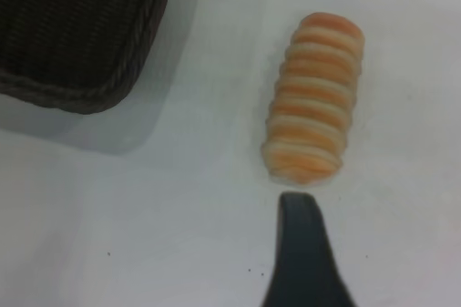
Question: How wide must the gripper open to fit around the bread at <316, 98>?
Answer: 6.2 centimetres.

Question: Tell me how far into the scene the bread at <316, 98> sits, measured from the camera.
Answer: 42.6 centimetres.

Question: what length is the bread at <316, 98>
Answer: 14.5 centimetres.

